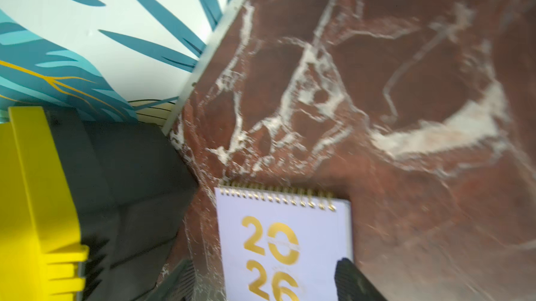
[request] Left/right offset of the calendar with respect to the end effector? In m, please.
[reply] right 0.019 m
